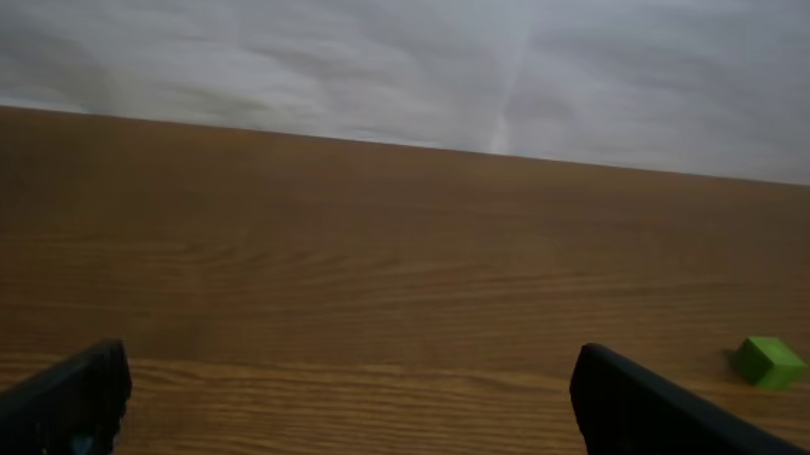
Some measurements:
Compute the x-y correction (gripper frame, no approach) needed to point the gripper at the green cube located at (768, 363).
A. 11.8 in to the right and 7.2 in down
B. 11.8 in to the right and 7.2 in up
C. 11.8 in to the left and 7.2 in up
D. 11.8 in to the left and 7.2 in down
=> A
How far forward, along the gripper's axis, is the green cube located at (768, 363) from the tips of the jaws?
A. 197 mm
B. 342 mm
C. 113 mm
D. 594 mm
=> A
